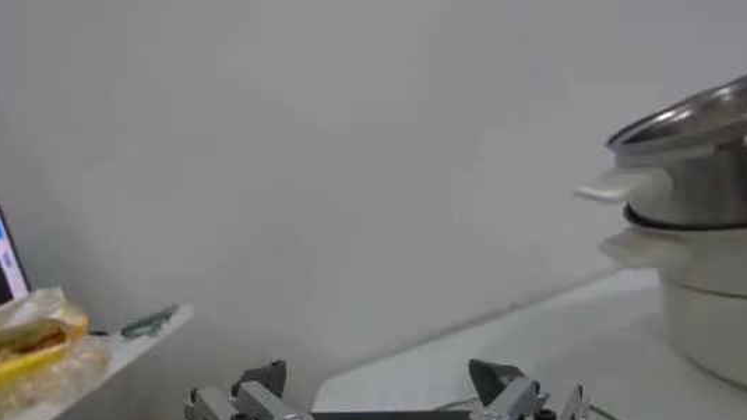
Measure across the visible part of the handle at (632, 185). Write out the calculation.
Physical size ~ 6.7 cm
Endpoints: (585, 185), (672, 185)
Size in pixels = 672 - 585 = 87 px
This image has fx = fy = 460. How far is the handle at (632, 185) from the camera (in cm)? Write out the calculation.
Distance = focal length * physical size / size in pixels = 460 * 6.7 / 87 = 35.4 cm
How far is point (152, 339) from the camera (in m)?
0.54
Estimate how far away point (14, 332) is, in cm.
40.5
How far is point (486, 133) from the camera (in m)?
0.67
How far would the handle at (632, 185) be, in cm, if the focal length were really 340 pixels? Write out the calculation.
Distance = focal length * physical size / size in pixels = 340 * 6.7 / 87 = 26.2 cm
